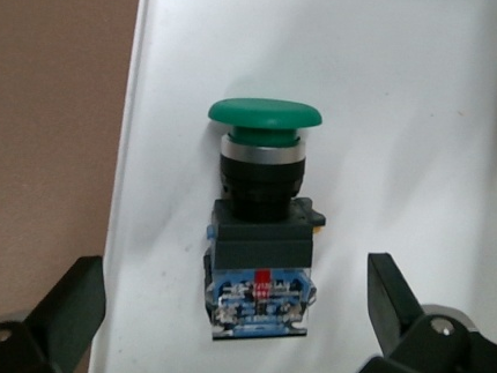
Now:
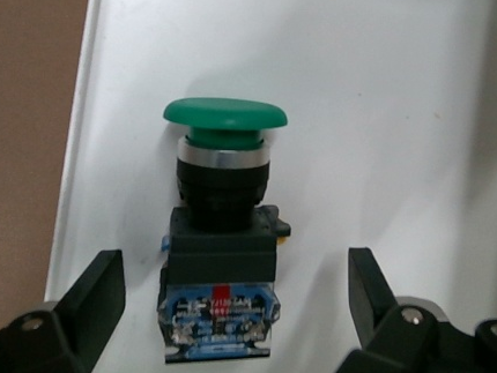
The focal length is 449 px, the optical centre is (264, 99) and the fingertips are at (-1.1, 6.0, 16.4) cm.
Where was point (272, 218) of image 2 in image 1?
[307, 209]
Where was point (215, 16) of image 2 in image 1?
[251, 23]
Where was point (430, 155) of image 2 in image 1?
[453, 148]
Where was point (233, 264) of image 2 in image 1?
[273, 252]
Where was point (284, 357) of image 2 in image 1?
[320, 336]
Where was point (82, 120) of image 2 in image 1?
[132, 120]
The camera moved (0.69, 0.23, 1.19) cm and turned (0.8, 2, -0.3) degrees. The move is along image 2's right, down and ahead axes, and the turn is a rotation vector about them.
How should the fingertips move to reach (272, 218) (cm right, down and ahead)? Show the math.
Same point in image 1: (307, 209)
Lens distortion: small
Corrected for the turn = (307, 209) rotated by (-0.8, -2, 0.3) degrees = (291, 216)
Shift in x = 291 - 272 = 19 px
Pixels from centre = 291 - 264 = 27 px
Depth = (focal length · move right - pixels from centre · move ahead) / shift = (449 · 0.69 - 27 · 1.19) / 19 = (309.81 - 32.13) / 19 = 277.68 / 19 = 14.6 cm
Right of the camera = (x - centre x) · depth / focal length = (272 - 264) · 14.6 / 449 = 0.3 cm
Down from the camera = (y - centre y) · depth / focal length = (218 - 99) · 14.6 / 449 = 3.9 cm
Offset = (right, down, depth) - fingertips = (0.3, 3.9, 14.6) - (-1.1, 6.0, 16.4) = (1.4, -2.1, -1.8) cm
Would closing now pinch that exact spot? no
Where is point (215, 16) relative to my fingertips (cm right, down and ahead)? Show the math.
Same point in image 1: (251, 23)
Lens distortion: small
Corrected for the turn = (251, 23) rotated by (-0.8, -2, 0.3) degrees = (236, 29)
Shift in x = 236 - 215 = 21 px
Pixels from centre = 236 - 264 = -28 px
Depth = (focal length · move right - pixels from centre · move ahead) / shift = (449 · 0.69 - (-28) · 1.19) / 21 = (309.81 - (-33.32)) / 21 = 343.13 / 21 = 16.3 cm
Right of the camera = (x - centre x) · depth / focal length = (215 - 264) · 16.3 / 449 = -1.8 cm
Down from the camera = (y - centre y) · depth / focal length = (16 - 99) · 16.3 / 449 = -3.0 cm
Offset = (right, down, depth) - fingertips = (-1.8, -3.0, 16.3) - (-1.1, 6.0, 16.4) = (-0.7, -9.0, -0.1) cm
Would closing now pinch that exact spot? no
